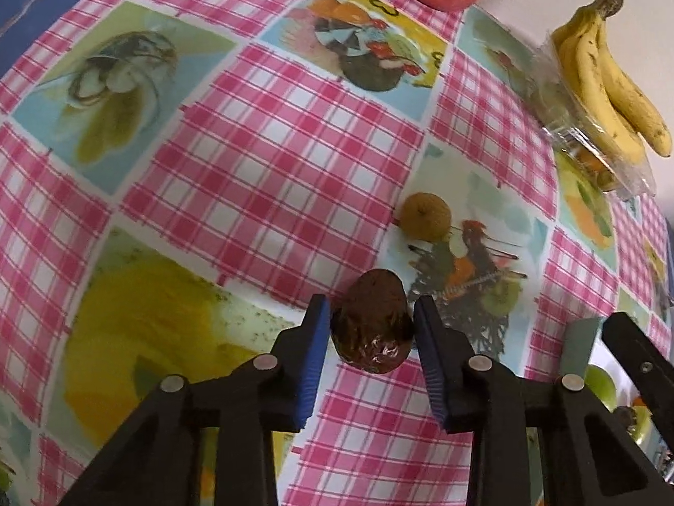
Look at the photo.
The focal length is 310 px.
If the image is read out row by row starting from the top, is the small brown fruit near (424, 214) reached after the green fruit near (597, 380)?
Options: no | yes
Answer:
no
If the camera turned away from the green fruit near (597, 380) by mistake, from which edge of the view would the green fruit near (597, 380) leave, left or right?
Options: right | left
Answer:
right
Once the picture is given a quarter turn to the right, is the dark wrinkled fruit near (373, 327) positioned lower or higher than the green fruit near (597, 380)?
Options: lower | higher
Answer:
higher
